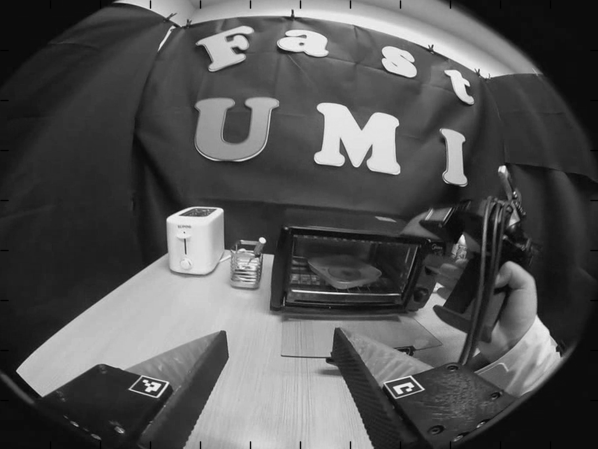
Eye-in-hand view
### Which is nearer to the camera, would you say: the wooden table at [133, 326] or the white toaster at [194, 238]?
the wooden table

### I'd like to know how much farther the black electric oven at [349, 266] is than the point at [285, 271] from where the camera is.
Looks like 4.9 inches.

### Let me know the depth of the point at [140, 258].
Roughly 27.7 inches.

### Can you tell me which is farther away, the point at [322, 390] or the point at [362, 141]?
The point at [362, 141] is the more distant one.

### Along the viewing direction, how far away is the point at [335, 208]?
Somewhere near 30.3 inches.

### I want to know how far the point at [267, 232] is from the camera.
That's 29.8 inches.

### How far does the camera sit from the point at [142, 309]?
About 12.7 inches from the camera.

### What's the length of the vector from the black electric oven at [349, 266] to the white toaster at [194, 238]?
Looks like 14.3 inches.

